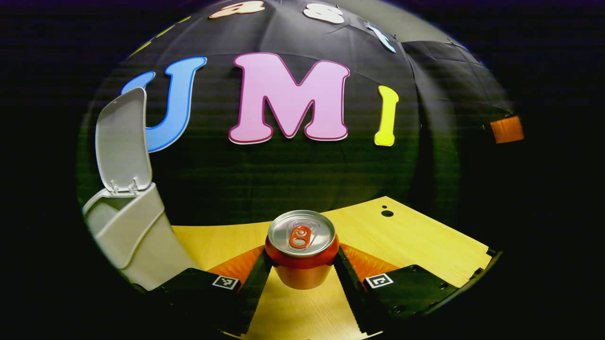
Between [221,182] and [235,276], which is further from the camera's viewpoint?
[221,182]

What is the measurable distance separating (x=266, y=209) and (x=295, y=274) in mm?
409

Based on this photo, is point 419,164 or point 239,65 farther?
point 419,164

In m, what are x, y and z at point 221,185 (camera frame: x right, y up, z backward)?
(-0.237, -0.042, -0.395)

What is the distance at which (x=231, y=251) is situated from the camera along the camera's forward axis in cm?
36.0

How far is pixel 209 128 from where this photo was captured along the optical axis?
12.49 inches

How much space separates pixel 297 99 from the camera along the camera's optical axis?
0.364 meters

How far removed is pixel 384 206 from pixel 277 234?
65.4 cm

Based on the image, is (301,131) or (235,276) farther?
(301,131)

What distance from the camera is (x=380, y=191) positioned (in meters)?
0.673

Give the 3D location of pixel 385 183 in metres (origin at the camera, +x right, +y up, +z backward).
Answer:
(0.410, -0.060, -0.668)

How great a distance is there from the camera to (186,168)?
0.328 metres

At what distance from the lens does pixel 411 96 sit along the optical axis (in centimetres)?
52.0

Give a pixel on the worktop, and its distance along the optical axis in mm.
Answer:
(416,241), 369 mm

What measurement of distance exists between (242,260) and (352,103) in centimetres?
52.1

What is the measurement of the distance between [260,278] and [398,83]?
0.816 meters

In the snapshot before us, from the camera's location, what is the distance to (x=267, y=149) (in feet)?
1.319

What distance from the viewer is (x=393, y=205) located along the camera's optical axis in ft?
2.017
